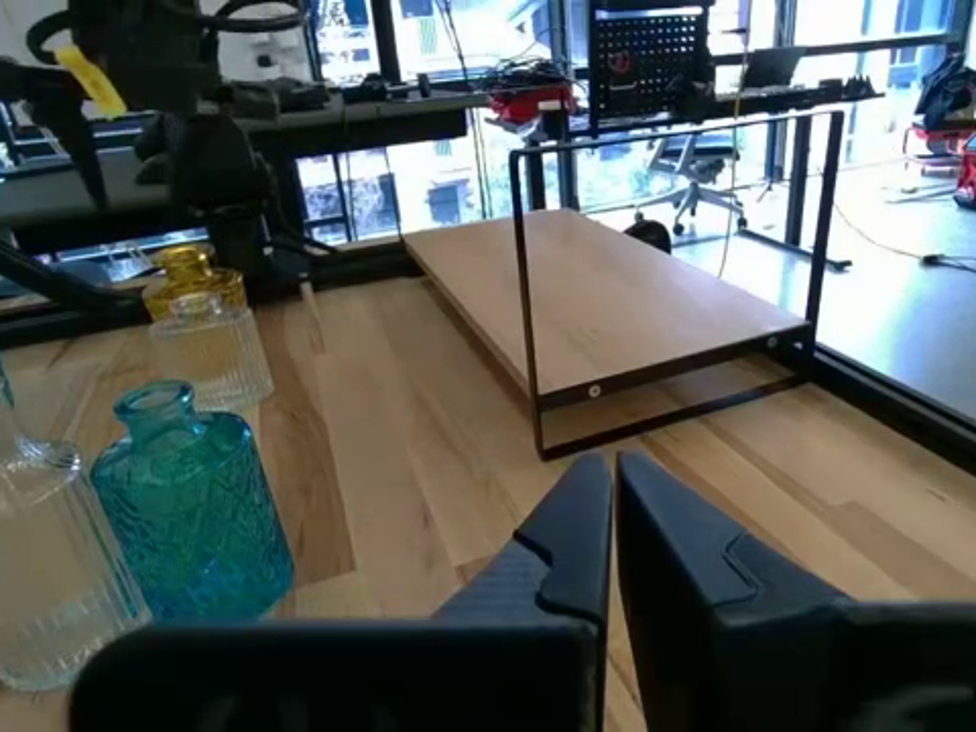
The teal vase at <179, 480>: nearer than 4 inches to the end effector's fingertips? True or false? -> false
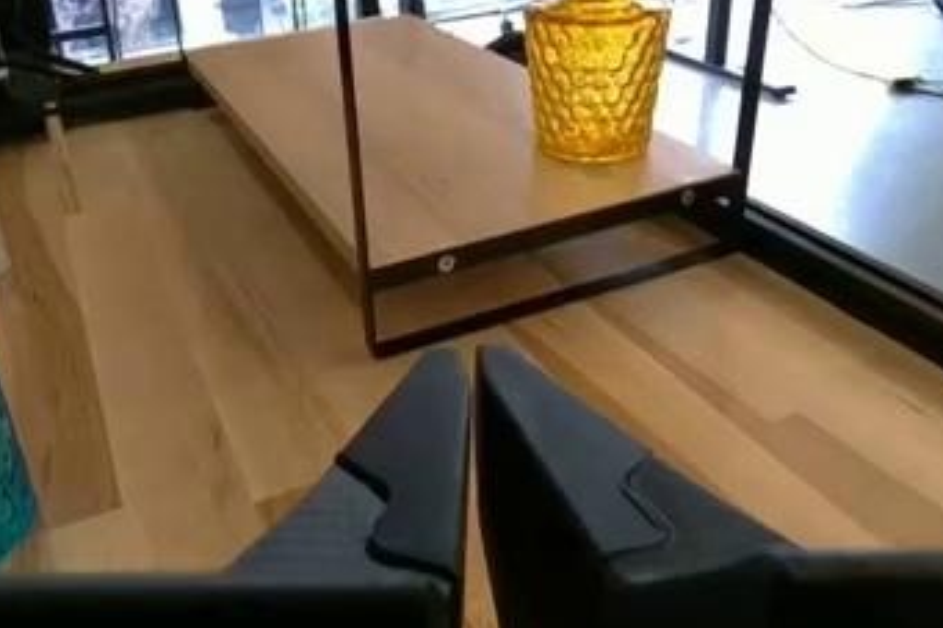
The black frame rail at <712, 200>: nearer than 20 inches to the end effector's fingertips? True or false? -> true
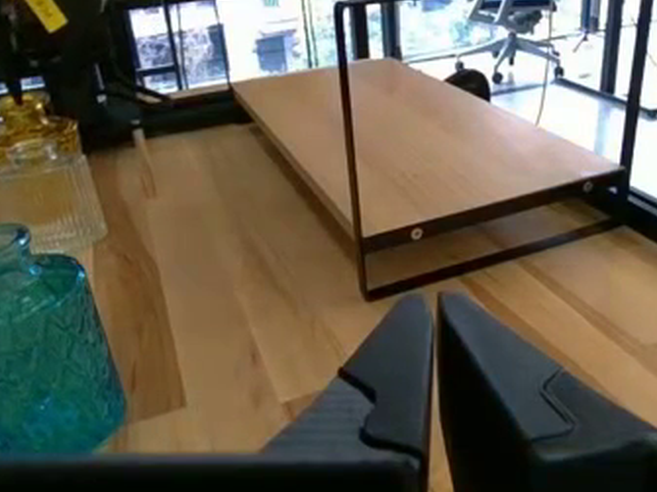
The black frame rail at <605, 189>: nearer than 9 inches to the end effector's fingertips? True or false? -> false
